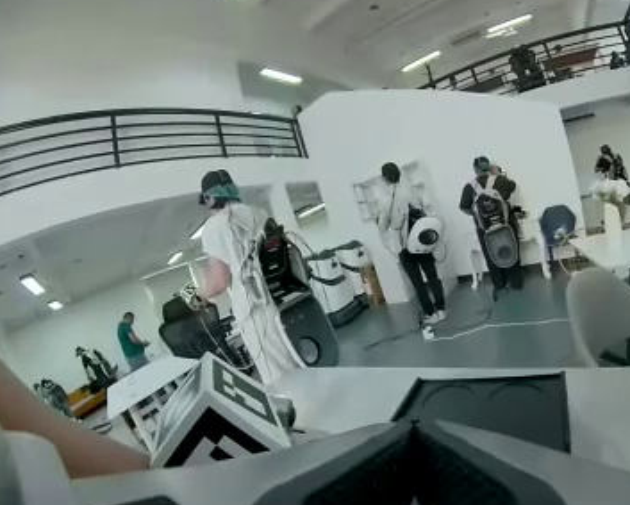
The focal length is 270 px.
(1) Need to know if the point at [529, 307] is further from the camera than the point at [345, 175].
Solution: No
(2) Quick one: depth of the point at [425, 97]? Report lengths in m. Number only.
Solution: 3.11
(3) Which has the larger distance to the camera, the point at [366, 63] or the point at [459, 157]?
Solution: point at [366, 63]
(4) the depth at the point at [497, 248]? Report lengths in m. Number only.
Solution: 2.38
(5) Depth reading at the point at [493, 84]? Report lengths in m. Number only.
Solution: 3.70
